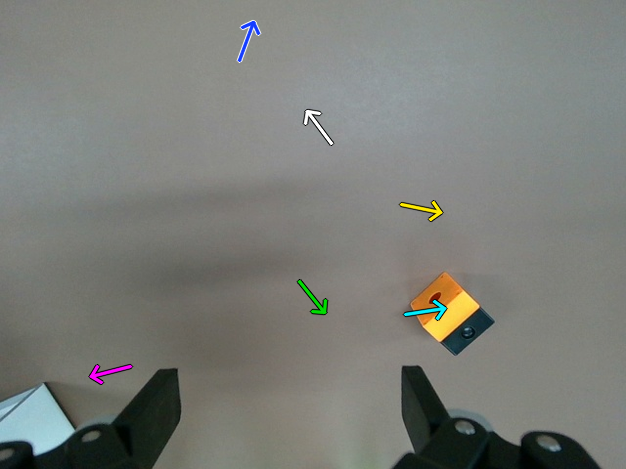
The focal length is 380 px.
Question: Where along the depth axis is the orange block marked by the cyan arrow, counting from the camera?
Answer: Approximately 19.3 inches.

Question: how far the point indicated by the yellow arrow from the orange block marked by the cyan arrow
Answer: Approximately 5.3 inches.

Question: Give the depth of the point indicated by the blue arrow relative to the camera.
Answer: Approximately 18.5 inches.

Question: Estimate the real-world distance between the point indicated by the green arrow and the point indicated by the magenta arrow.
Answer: Approximately 15.3 inches.

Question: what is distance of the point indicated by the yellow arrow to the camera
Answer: Approximately 20.9 inches.

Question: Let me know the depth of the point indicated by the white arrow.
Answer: Approximately 19.6 inches.

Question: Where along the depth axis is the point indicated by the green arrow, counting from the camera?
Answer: Approximately 22.5 inches.

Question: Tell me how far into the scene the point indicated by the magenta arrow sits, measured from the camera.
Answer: Approximately 23.7 inches.

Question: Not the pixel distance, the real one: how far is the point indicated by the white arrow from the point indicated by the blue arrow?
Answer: Approximately 5.0 inches.

